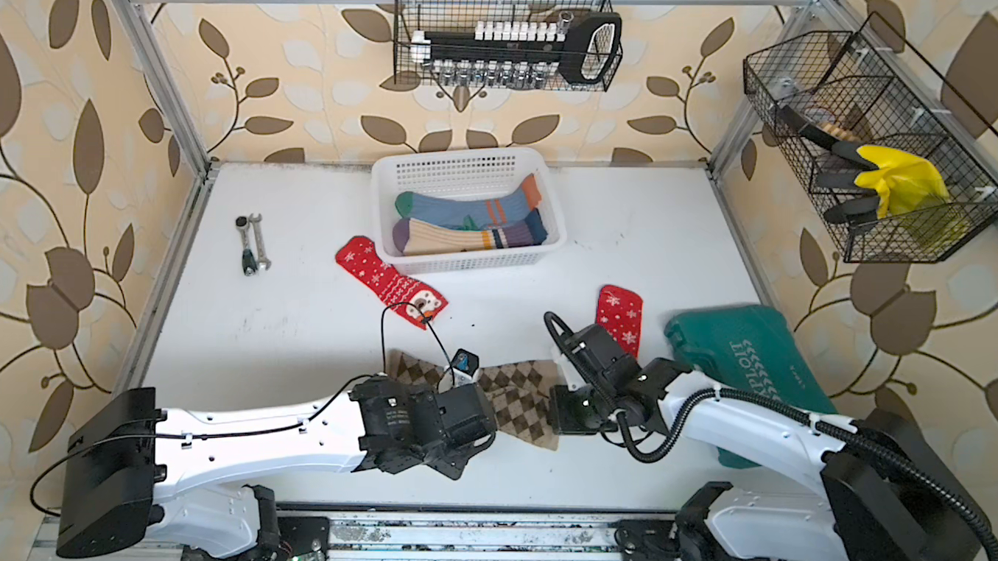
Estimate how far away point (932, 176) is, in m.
0.67
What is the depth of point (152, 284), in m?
1.08
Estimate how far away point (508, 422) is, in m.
0.86
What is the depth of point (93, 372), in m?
0.88
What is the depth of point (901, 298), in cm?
79.4
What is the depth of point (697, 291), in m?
1.02
